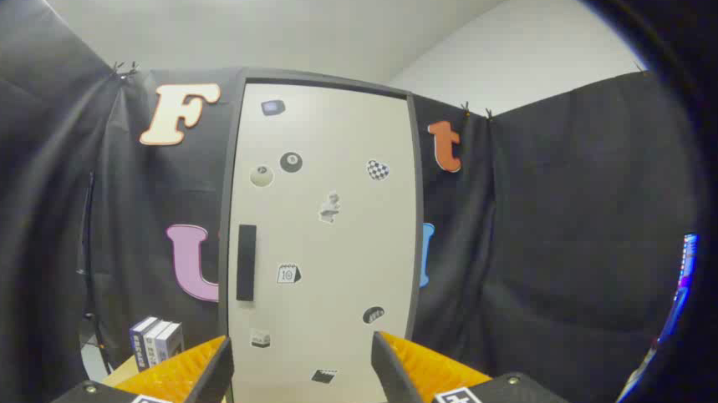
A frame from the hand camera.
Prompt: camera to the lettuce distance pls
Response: I can't tell, because I don't see any lettuce.

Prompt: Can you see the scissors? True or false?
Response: False

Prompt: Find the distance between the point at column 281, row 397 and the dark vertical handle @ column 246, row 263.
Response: 14.2 inches

